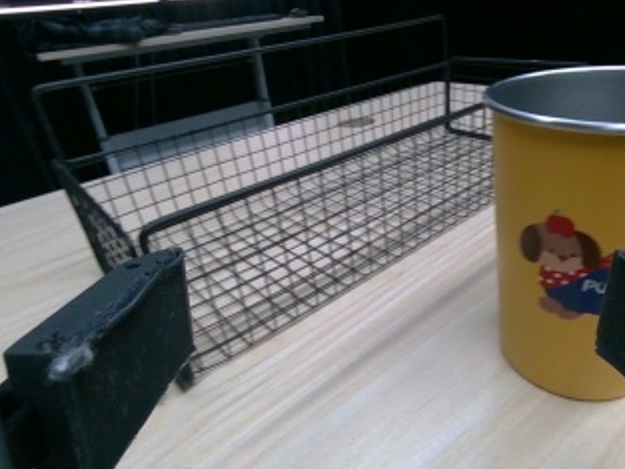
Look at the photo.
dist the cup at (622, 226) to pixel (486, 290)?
The distance is about 11.7cm.
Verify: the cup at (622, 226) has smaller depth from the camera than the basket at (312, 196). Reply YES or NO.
YES
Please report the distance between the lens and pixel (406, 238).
28.5cm.
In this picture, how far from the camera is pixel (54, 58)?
Its depth is about 139.0cm.
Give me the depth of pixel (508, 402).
Around 16.4cm.
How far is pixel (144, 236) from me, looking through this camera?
16.3cm or so.
